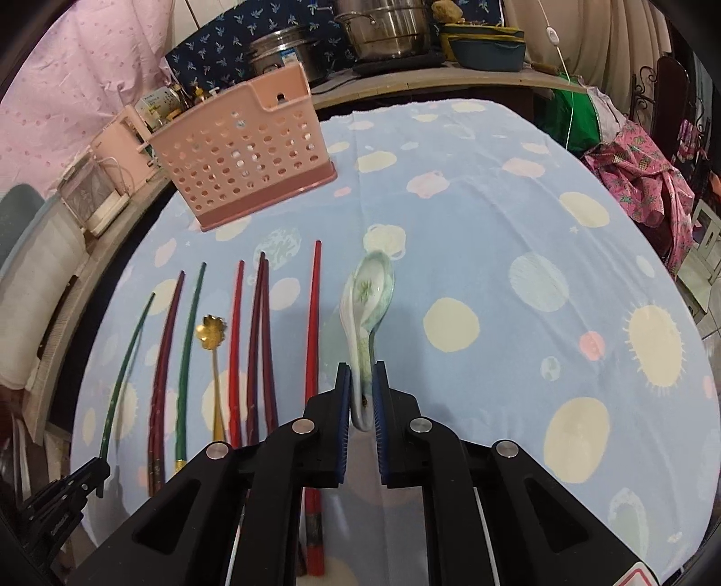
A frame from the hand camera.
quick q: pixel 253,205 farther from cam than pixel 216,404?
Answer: Yes.
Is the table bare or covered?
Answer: Covered with a cloth
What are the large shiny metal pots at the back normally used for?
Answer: Cooking food
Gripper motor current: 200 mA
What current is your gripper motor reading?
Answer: My gripper motor current reads 200 mA.
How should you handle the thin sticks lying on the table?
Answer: Gently, without bending them
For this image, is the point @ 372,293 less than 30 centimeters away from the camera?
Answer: Yes.
